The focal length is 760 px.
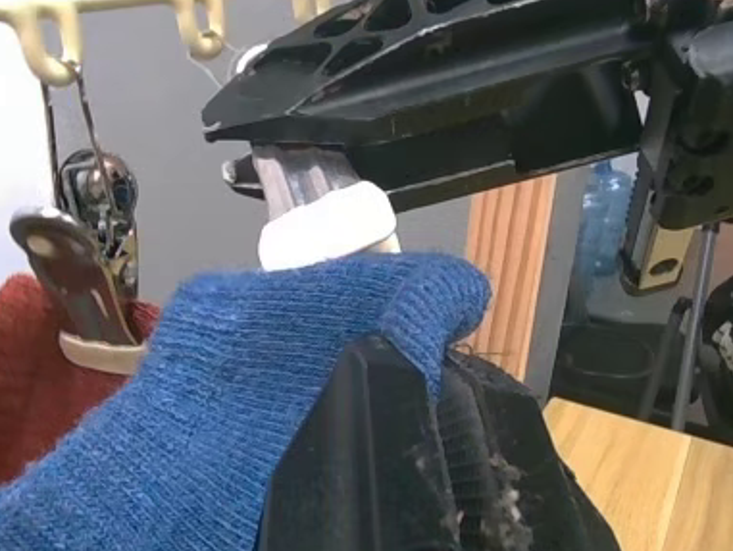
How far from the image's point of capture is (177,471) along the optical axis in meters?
0.099

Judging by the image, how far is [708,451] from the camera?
0.506m

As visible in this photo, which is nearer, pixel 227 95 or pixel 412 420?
pixel 412 420

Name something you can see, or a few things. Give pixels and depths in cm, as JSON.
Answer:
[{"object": "cuff", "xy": [304, 322], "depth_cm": 10.7}]

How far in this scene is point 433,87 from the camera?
0.116 m

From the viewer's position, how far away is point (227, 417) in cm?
10.4

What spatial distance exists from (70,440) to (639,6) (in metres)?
0.099

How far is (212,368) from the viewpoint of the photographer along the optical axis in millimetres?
107

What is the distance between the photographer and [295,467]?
0.072 meters

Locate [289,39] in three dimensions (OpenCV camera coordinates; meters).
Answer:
(-0.014, -0.040, 0.133)

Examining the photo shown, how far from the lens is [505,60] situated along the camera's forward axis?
0.374 feet

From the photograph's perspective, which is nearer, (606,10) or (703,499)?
(606,10)

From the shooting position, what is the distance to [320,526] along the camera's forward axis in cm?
6.2

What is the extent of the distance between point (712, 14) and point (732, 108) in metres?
0.014

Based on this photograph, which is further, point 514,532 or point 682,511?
point 682,511

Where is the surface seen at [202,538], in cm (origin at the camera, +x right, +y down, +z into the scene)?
(-2.1, 3.3, 9.4)

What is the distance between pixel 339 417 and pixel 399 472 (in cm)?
1.0

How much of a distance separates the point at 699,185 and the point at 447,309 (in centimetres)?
5.6
